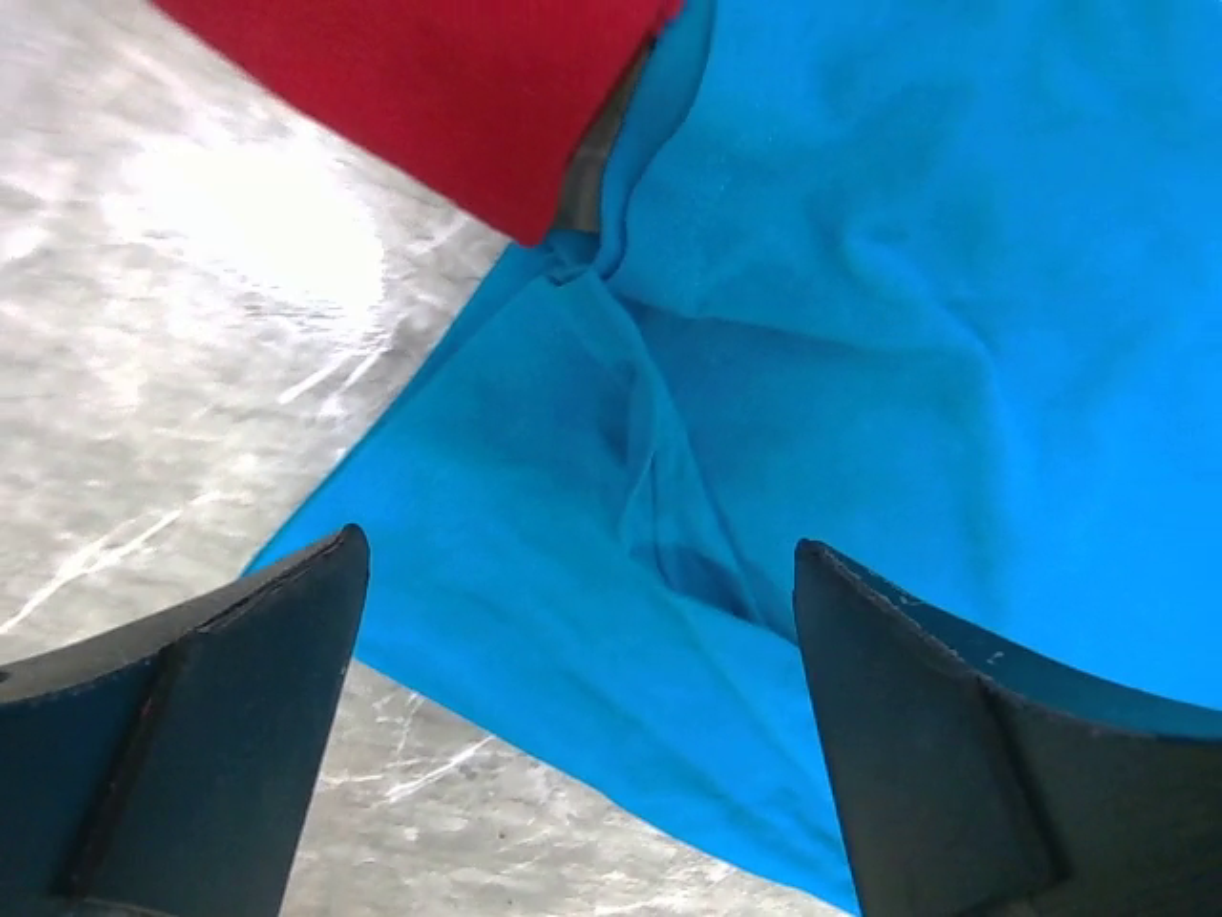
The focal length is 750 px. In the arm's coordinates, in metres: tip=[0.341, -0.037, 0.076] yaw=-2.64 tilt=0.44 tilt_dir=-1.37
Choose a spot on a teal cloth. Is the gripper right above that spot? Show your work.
Teal cloth: pixel (888, 314)
Where the gripper would land: (558, 424)
Offset right in the image ≈ 0.087 m
Offset up in the image ≈ 0.030 m
Image right, in the arm's axes = (cos(yaw), sin(yaw)) = (cos(-2.64), sin(-2.64)) = (-0.877, -0.481)
Image up, in the arm's axes = (-sin(yaw), cos(yaw)) = (0.481, -0.877)
Move = offset right × image right + offset up × image up = 0.087 × (-0.877, -0.481) + 0.030 × (0.481, -0.877) = (-0.062, -0.068) m
New position = tip + move = (0.341, -0.037) + (-0.062, -0.068) = (0.279, -0.105) m
Length of the move = √((-0.062)² + (-0.068)²) = 0.092 m
Lined up (within 0.02 m)? 0.092 ≥ 0.02, so no
